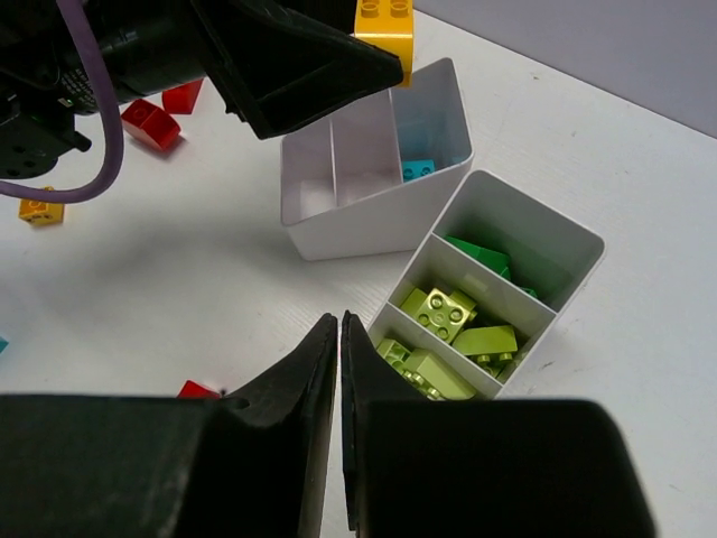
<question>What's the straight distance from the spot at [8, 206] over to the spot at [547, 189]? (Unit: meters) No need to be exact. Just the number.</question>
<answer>0.57</answer>
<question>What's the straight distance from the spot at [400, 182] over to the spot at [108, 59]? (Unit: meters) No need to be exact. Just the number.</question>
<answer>0.19</answer>
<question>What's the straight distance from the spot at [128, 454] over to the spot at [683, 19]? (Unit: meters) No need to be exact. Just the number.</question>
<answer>0.50</answer>
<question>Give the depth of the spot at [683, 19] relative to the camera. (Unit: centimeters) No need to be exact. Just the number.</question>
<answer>37</answer>
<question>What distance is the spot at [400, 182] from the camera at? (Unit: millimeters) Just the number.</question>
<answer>311</answer>
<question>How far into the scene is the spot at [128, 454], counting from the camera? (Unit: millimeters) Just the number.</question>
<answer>33</answer>
